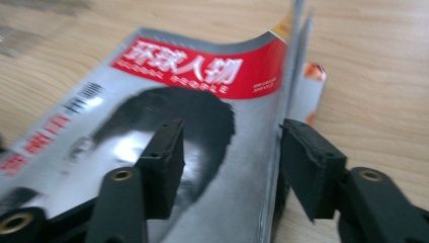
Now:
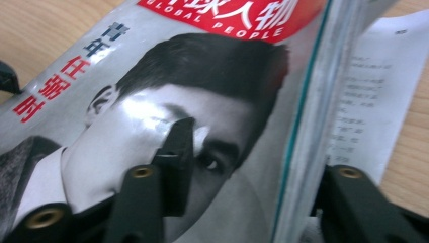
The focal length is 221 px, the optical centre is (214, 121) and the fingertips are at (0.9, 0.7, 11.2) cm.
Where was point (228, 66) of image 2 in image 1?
[185, 113]
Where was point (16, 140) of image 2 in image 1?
[1, 192]
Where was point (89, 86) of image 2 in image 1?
[67, 139]
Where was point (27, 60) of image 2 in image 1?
[14, 121]
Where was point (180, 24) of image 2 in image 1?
[146, 80]
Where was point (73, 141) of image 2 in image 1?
[52, 188]
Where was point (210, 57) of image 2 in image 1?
[170, 105]
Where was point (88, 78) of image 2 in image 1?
[67, 132]
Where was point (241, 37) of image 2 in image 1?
[195, 88]
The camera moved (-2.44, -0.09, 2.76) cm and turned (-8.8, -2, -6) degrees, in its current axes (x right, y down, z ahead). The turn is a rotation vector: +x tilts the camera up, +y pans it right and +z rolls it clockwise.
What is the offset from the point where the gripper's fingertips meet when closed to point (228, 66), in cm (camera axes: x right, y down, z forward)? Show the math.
Same point in image 1: (185, 113)
Lens distortion: small
Without the rotation = (185, 113) rotated by (8.8, 2, 6) degrees = (195, 76)
Parallax in x = 195 − 228 = -33 px
Pixels from centre = 195 − 214 = -19 px
Depth = (focal length × move right − pixels from centre × move ahead) / parallax = (221 × (-2.44) − (-19) × 2.76) / (-33) = (-539.24 − (-52.44)) / (-33) = -486.8 / (-33) = 14.8 cm
Right of the camera = (x − centre x) × depth / focal length = (228 − 214) × 14.8 / 221 = 0.9 cm
Down from the camera = (y − centre y) × depth / focal length = (66 − 121) × 14.8 / 221 = -3.7 cm
Offset = (right, down, depth) − fingertips = (0.9, -3.7, 14.8) − (0.9, 0.7, 11.2) = (0.0, -4.4, 3.6) cm
If I closed now, would that point be between the fingertips? no
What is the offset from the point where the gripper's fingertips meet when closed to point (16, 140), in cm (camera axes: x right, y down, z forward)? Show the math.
Same point in image 1: (1, 192)
Lens distortion: small
Without the rotation = (1, 192) rotated by (8.8, 2, 6) degrees = (17, 134)
Parallax in y = 134 − 140 = -6 px, too small to triangulate
Depth by eye ≈ 13.0 cm
Right of the camera ≈ -11.8 cm
Down from the camera ≈ 1.1 cm
Offset = (right, down, depth) − fingertips = (-11.8, 1.1, 13.0) − (0.9, 0.7, 11.2) = (-12.7, 0.4, 1.8) cm
If I closed now, would that point be between the fingertips? no
